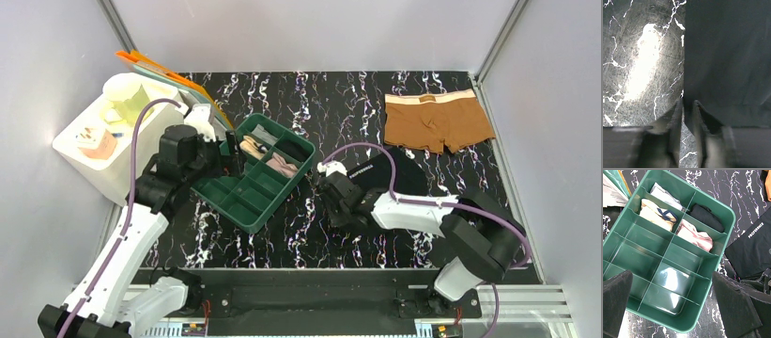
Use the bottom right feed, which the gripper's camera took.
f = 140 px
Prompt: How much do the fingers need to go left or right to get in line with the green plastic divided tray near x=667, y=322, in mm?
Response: 13 millimetres to the left

